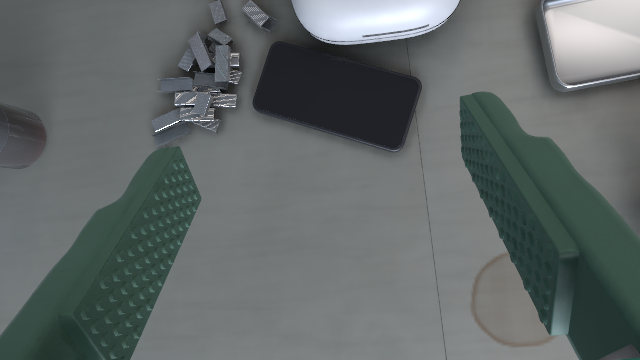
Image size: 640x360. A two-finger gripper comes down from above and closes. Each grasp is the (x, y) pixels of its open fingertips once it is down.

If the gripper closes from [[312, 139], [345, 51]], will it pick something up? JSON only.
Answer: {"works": true}

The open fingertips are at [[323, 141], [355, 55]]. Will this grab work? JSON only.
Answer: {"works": true}

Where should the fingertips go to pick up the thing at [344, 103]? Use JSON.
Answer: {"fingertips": [[320, 141], [349, 51]]}

